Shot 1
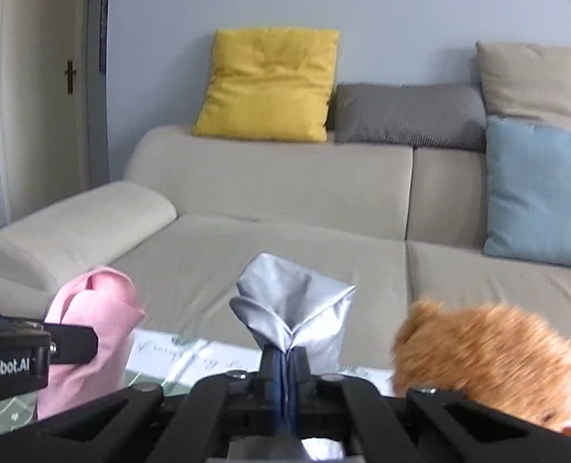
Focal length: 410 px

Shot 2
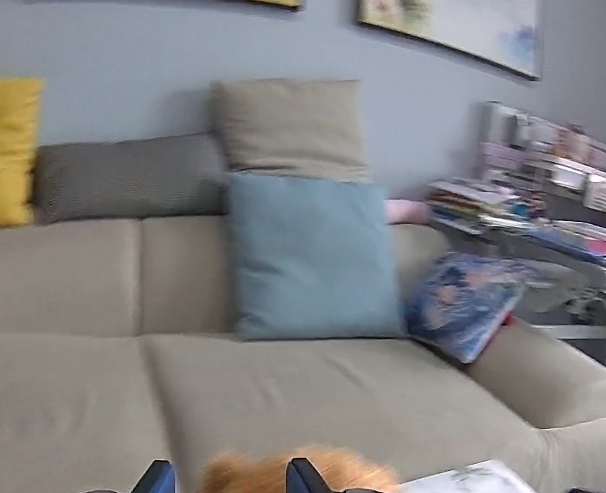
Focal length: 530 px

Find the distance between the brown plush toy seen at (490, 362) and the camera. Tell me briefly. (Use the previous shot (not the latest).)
18.2cm or so.

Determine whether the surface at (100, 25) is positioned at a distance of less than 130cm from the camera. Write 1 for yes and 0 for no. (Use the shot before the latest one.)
0

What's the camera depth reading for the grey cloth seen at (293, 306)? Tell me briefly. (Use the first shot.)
Estimated at 13.4cm.

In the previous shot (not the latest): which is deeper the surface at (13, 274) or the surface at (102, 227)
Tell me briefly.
The surface at (102, 227).

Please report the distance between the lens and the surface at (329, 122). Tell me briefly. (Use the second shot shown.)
146.3cm.

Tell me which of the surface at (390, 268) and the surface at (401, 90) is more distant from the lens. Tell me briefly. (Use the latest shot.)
I think the surface at (401, 90).

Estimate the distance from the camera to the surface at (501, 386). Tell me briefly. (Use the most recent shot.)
Roughly 111.0cm from the viewpoint.

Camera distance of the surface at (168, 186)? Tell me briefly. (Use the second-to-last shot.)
Approximately 135.6cm.

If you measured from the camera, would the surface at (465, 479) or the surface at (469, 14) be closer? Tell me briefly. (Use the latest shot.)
The surface at (465, 479) is in front.

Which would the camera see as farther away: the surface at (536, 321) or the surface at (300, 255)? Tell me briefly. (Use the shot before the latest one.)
The surface at (300, 255), I'd say.

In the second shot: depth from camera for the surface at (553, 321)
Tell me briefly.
Somewhere near 188.6cm.

